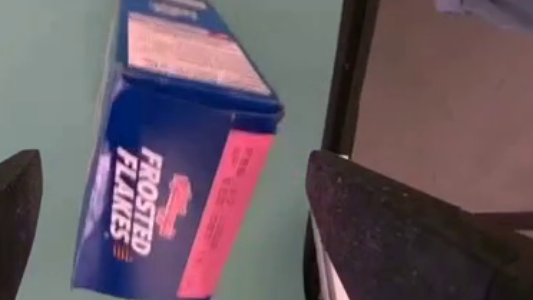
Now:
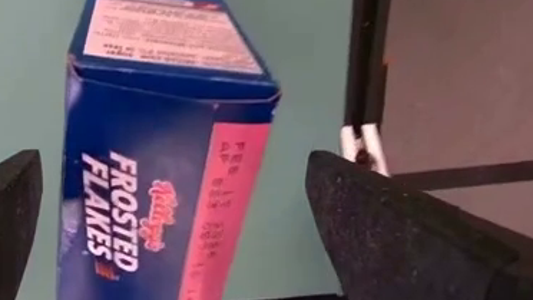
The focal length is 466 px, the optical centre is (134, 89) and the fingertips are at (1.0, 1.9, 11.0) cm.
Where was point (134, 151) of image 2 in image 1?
[161, 149]
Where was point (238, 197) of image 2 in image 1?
[241, 197]
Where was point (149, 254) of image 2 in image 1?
[161, 240]
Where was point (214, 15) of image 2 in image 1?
[226, 43]
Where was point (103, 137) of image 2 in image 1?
[137, 134]
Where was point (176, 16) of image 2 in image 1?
[197, 41]
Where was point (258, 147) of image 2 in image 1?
[263, 154]
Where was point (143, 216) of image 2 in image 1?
[162, 205]
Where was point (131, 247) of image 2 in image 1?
[147, 232]
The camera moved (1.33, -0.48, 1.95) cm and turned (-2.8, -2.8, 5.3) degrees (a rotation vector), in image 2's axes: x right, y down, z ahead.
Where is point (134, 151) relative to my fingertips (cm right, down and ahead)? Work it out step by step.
In image 1: (161, 149)
Lens distortion: small
Corrected for the turn = (161, 149) rotated by (2.8, 2.8, -5.3) degrees = (188, 122)
Parallax in x = 188 - 134 = 54 px
Pixels from centre = 188 - 134 = 54 px
Depth = (focal length * move right - pixels from centre * move ahead) / parallax = (466 * 1.33 - 54 * 1.95) / 54 = (619.78 - 105.3) / 54 = 514.48 / 54 = 9.5 cm
Right of the camera = (x - centre x) * depth / focal length = (134 - 134) * 9.5 / 466 = 0.0 cm
Down from the camera = (y - centre y) * depth / focal length = (151 - 89) * 9.5 / 466 = 1.3 cm
Offset = (right, down, depth) - fingertips = (0.0, 1.3, 9.5) - (1.0, 1.9, 11.0) = (-1.0, -0.6, -1.5) cm
Between the fingers? maybe
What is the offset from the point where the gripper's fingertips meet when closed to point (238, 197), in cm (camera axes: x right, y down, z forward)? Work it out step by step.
In image 1: (241, 197)
Lens distortion: small
Corrected for the turn = (241, 197) rotated by (2.8, 2.8, -5.3) degrees = (273, 163)
Parallax in x = 273 - 238 = 35 px
Pixels from centre = 273 - 134 = 139 px
Depth = (focal length * move right - pixels from centre * move ahead) / parallax = (466 * 1.33 - 139 * 1.95) / 35 = (619.78 - 271.05) / 35 = 348.73 / 35 = 10.0 cm
Right of the camera = (x - centre x) * depth / focal length = (238 - 134) * 10.0 / 466 = 2.2 cm
Down from the camera = (y - centre y) * depth / focal length = (197 - 89) * 10.0 / 466 = 2.3 cm
Offset = (right, down, depth) - fingertips = (2.2, 2.3, 10.0) - (1.0, 1.9, 11.0) = (1.2, 0.4, -1.0) cm
Between the fingers? yes
